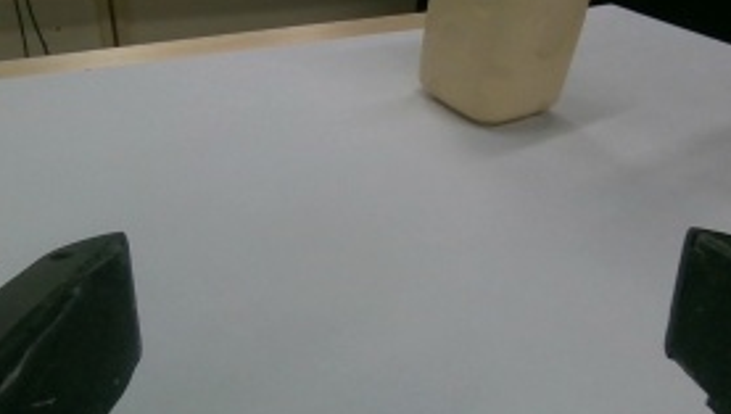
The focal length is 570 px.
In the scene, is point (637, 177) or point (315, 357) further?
point (637, 177)

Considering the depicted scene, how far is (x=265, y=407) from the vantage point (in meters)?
0.19

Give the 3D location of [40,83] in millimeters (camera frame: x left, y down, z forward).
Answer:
(216, -83, 374)

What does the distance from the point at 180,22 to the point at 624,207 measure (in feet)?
4.76

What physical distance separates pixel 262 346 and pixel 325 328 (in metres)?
0.03

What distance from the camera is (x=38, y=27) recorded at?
4.303 feet

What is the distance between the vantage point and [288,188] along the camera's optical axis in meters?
0.30

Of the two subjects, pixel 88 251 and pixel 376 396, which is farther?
pixel 376 396

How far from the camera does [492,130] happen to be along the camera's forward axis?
382 mm

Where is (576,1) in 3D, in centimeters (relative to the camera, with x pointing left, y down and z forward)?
(-12.9, -12.6, 35.5)

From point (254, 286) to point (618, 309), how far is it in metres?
0.16

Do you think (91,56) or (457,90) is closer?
(457,90)

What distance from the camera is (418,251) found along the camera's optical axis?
0.876 feet

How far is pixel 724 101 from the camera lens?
0.47 metres

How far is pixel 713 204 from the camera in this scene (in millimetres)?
331

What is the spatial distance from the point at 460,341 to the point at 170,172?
0.577ft

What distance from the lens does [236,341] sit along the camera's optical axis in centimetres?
21.1
